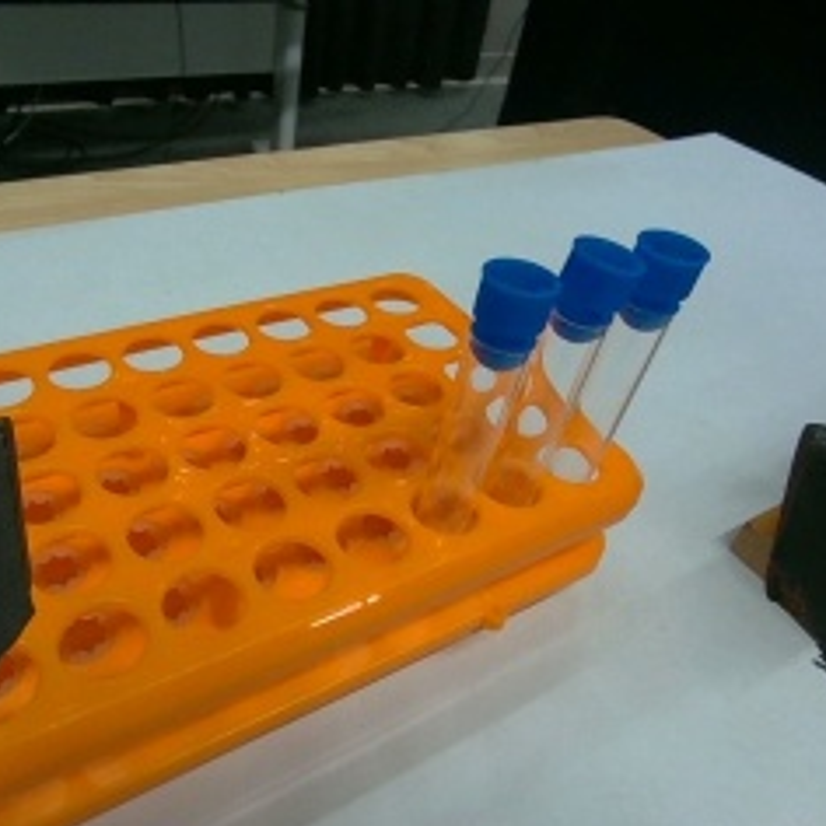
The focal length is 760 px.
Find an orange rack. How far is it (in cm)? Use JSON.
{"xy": [246, 582], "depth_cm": 17.2}
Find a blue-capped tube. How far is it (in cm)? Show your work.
Pixel: (519, 285)
Edges: (456, 387), (512, 405)
Apparent span = √((512 − 456)² + (405 − 387)²) = 59 px
True span ≈ 1.3 cm
Depth = focal length × true span ÷ apparent span = 760 × 1.3 ÷ 59 = 16.7 cm
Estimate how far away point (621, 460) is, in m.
0.220
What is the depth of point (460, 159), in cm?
56.1
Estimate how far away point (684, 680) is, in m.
0.223
